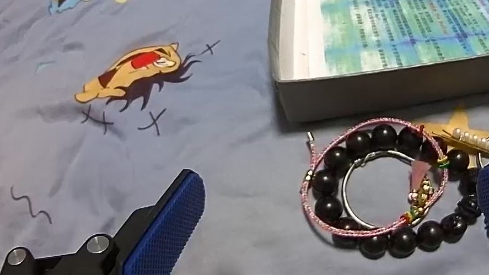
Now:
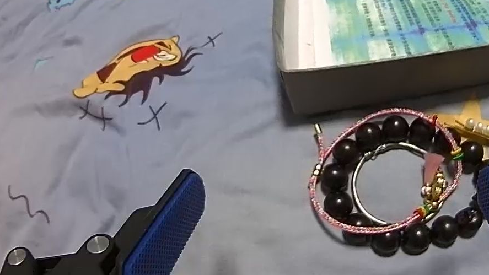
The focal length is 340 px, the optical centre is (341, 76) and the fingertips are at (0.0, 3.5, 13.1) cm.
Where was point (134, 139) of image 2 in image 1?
[134, 144]
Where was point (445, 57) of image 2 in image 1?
[435, 68]
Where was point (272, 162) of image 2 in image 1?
[268, 168]
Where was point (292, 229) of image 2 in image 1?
[292, 231]
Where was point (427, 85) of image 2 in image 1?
[417, 95]
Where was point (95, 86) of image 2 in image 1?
[96, 91]
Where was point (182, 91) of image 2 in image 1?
[181, 98]
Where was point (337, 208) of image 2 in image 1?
[327, 212]
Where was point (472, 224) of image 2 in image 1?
[456, 229]
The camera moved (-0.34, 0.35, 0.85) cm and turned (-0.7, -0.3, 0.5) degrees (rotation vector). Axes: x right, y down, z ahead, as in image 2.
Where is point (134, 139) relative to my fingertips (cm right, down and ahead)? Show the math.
Match in image 1: (134, 144)
Lens distortion: too large to triangulate
Estimated depth ≈ 19.0 cm
Right of the camera ≈ -13.6 cm
Down from the camera ≈ 4.2 cm
From the fingertips = (right, down, depth) - fingertips = (-13.6, 4.2, 19.0) - (0.0, 3.5, 13.1) = (-13.6, 0.7, 5.9) cm
Between the fingers? no
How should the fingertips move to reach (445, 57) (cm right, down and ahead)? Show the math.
Match in image 1: (435, 68)
Lens distortion: too large to triangulate
Estimated depth ≈ 17.5 cm
Right of the camera = (x - centre x) * depth / focal length = (445 - 341) * 17.5 / 340 = 5.4 cm
Down from the camera = (y - centre y) * depth / focal length = (57 - 76) * 17.5 / 340 = -1.0 cm
From the fingertips = (right, down, depth) - fingertips = (5.4, -1.0, 17.5) - (0.0, 3.5, 13.1) = (5.4, -4.5, 4.4) cm
Between the fingers? no
